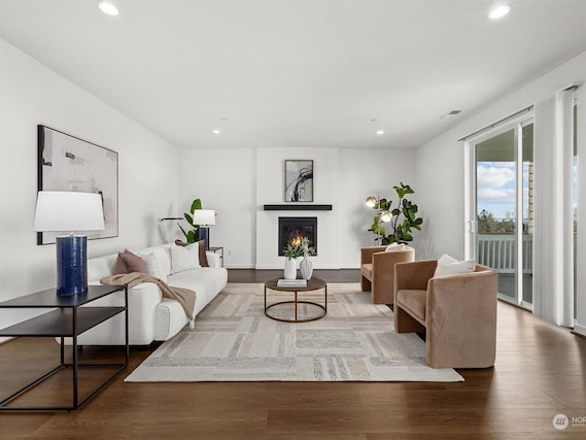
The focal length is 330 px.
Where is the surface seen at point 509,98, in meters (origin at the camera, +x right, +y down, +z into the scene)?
(2.71, -1.52, 4.10)

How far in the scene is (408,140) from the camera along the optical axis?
21.6 feet

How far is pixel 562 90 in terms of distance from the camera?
3211 mm

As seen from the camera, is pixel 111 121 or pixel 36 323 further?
pixel 111 121

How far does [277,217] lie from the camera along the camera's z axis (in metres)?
7.25

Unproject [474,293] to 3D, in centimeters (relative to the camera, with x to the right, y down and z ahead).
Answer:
(133, 54, 241)

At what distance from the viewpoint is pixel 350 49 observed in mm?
3032

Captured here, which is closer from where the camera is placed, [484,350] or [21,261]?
[484,350]

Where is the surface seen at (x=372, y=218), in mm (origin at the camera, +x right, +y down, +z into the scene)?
(1769, -24, 7356)

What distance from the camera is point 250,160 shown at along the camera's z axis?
7.37m

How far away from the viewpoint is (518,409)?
6.33 feet

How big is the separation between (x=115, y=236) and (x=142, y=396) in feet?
10.4

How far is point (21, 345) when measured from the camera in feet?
9.80

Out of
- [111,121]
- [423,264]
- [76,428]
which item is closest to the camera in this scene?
[76,428]

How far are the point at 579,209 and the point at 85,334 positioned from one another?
15.0ft

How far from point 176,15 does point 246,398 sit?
9.12ft

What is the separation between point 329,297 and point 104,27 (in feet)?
12.6

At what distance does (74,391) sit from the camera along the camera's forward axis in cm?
195

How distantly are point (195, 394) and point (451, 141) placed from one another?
17.9ft

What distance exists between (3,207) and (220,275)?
7.77 ft

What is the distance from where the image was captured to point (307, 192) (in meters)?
7.24

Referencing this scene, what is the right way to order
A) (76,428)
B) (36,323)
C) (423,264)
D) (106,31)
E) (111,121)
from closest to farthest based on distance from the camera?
(76,428), (36,323), (106,31), (423,264), (111,121)
